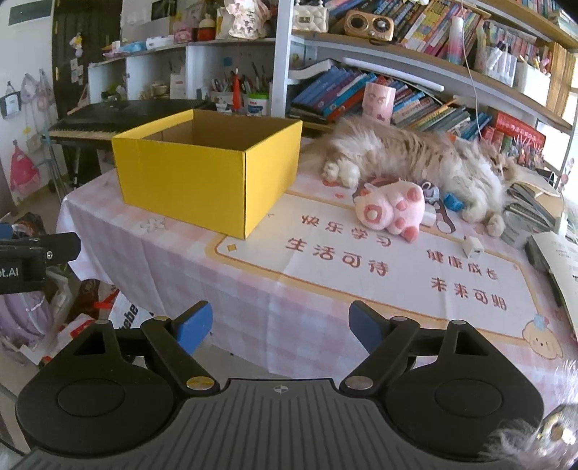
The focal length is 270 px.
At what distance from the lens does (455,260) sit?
345 mm

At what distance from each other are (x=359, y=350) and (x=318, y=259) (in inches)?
4.71

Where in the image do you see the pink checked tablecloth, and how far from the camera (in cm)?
(231, 282), 29.5 cm

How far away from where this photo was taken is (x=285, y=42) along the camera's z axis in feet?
2.017

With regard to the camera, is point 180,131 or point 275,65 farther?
point 275,65

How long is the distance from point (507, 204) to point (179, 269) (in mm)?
673

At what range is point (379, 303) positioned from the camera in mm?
274

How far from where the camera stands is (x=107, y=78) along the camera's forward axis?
1.109 meters

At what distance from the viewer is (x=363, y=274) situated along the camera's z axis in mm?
309

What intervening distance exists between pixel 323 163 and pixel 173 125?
0.308 metres

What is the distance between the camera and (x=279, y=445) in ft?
0.122

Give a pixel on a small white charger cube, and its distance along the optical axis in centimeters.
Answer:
[473,248], 33.8 centimeters

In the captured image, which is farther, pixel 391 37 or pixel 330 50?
pixel 330 50

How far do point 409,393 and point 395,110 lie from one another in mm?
820

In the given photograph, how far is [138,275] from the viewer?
0.395m

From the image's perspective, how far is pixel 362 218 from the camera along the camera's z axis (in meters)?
0.378

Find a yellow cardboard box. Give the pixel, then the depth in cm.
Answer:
(202, 174), 30.4 cm

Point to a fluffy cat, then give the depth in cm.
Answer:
[415,159], 50.4 cm

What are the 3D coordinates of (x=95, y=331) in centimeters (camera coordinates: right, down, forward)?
(-5.8, 2.9, 6.8)

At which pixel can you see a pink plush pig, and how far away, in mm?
[392, 208], 356 mm

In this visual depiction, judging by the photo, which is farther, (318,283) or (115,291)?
(115,291)

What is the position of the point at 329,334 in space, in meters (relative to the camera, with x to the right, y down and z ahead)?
(0.054, 0.099, 0.273)
